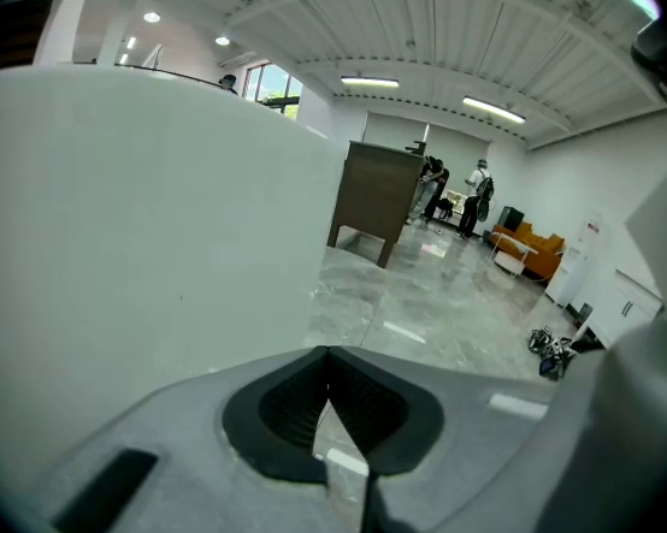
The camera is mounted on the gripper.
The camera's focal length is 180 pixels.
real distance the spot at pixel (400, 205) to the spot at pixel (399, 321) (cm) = 68.4
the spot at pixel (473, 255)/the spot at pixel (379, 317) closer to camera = spot at pixel (379, 317)
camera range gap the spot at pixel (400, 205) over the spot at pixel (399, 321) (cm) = 23.7
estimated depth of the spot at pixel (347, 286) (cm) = 96.8
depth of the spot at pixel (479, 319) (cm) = 93.8
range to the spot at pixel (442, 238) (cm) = 267.2
